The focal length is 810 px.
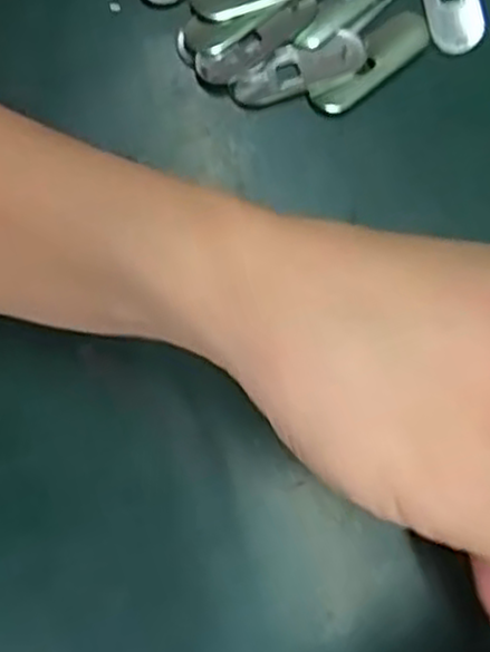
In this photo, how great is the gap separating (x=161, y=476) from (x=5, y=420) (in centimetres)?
5.7

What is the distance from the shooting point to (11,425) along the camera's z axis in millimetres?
277

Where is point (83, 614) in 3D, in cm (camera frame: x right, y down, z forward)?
(-5.4, 9.4, 27.3)

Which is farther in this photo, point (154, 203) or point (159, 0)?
point (159, 0)

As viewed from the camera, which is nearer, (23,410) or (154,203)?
(154,203)

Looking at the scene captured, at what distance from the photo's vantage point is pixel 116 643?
10.67 inches

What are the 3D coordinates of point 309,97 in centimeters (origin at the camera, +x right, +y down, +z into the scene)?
(2.3, -8.2, 29.0)

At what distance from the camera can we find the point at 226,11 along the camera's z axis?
0.288 metres

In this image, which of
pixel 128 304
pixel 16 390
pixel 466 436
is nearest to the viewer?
pixel 466 436

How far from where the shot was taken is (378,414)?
0.175 m

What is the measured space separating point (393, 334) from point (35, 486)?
15.6cm

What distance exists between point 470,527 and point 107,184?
111mm

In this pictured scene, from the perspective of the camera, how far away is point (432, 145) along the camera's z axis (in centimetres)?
30.1

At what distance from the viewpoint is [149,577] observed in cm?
27.6

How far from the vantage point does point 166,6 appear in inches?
11.45

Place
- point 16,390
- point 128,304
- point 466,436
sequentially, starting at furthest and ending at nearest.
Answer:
point 16,390 → point 128,304 → point 466,436

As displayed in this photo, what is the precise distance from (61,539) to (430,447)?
0.151 metres

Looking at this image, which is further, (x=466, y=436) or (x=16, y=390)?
(x=16, y=390)

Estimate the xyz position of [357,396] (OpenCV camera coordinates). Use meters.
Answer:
(0.023, 0.014, 0.175)

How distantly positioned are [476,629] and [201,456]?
0.106 meters

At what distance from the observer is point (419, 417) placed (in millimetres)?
174

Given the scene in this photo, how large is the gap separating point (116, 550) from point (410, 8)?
218 mm

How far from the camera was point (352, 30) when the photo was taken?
292 millimetres
